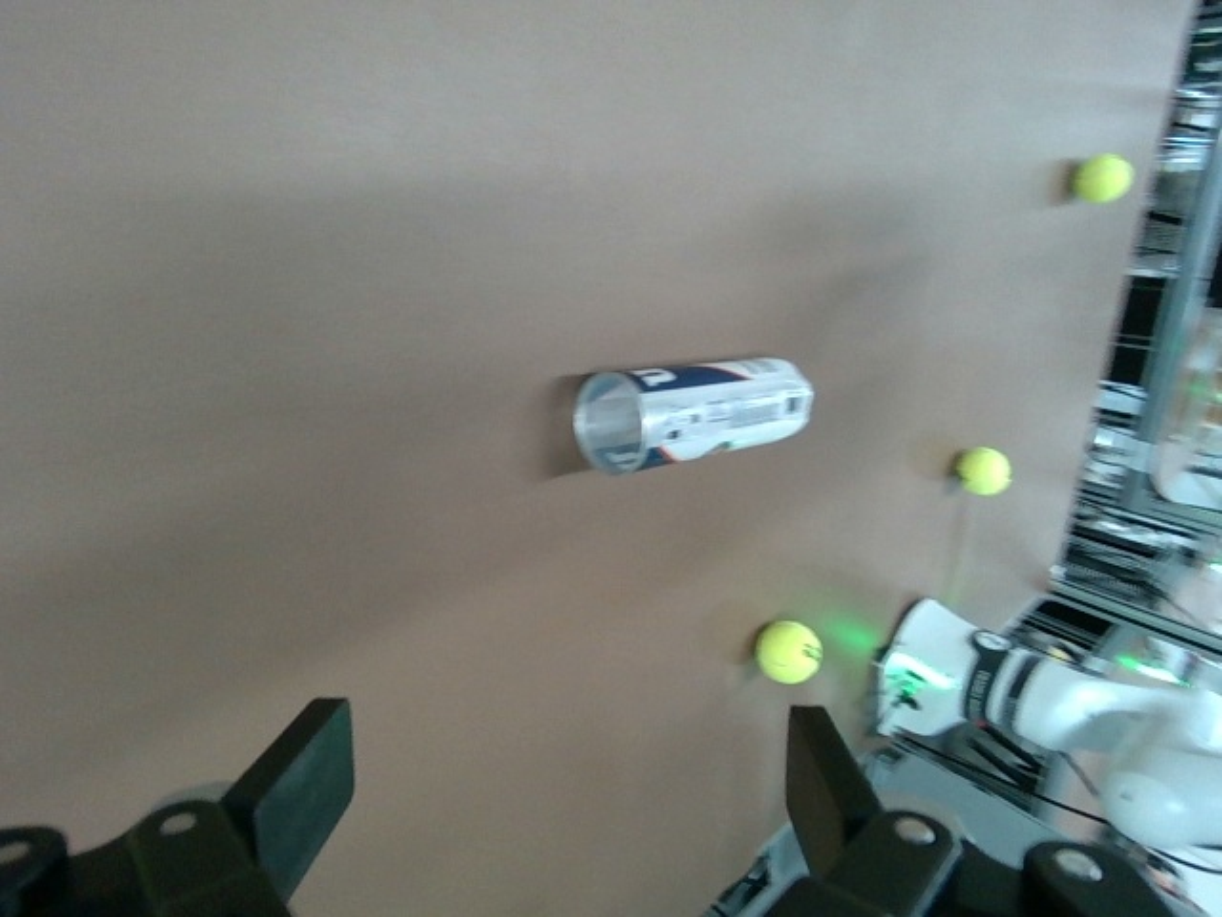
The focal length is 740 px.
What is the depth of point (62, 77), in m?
0.32
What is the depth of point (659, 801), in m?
0.78
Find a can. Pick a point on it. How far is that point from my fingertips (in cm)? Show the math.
Where the fingertips would meet: pixel (570, 746), depth: about 16.4 cm
Can: pixel (663, 415), depth: about 52.7 cm
Ahead = object depth - fingertip depth = 52.7 - 16.4 = 36.3 cm
Right of the fingertips: about 4.3 cm
Down from the fingertips: about -9.9 cm
Distance = sqrt(ahead^2 + right^2 + down^2) = sqrt(36.3^2 + 4.3^2 + (-9.9)^2) = 37.9 cm
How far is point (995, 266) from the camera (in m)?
0.99
